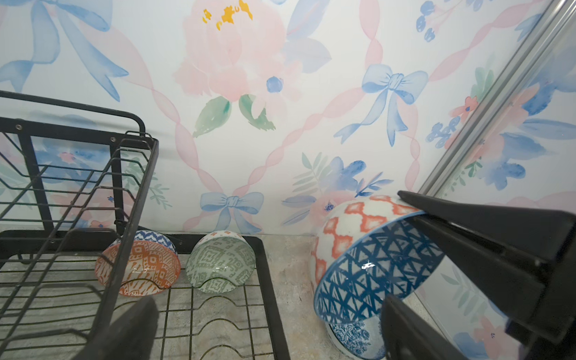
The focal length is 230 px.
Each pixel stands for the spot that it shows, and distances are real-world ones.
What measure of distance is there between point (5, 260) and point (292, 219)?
1.682 ft

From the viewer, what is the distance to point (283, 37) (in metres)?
0.377

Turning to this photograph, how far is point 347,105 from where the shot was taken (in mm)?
475

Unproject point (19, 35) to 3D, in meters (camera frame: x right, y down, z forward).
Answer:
(-0.359, -0.181, 0.277)

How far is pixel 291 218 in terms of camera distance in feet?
1.974

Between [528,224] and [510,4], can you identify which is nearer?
[528,224]

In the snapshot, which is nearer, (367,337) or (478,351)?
(367,337)

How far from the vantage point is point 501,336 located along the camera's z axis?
0.508 meters

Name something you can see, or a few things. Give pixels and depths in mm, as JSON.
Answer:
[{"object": "green bowl", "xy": [221, 267], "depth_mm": 441}, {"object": "orange bowl", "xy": [138, 267], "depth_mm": 382}]

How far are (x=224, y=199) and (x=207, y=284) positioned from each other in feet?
0.561

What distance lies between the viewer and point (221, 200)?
0.511m

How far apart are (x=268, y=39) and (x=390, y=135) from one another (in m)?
0.338

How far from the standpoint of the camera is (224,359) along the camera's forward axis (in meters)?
0.332

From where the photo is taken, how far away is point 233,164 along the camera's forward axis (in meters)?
0.474

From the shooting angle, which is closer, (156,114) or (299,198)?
(156,114)

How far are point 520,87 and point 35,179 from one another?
862mm

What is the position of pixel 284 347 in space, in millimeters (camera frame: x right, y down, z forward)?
(-7, 225, 338)

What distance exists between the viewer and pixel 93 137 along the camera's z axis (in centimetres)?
27.2
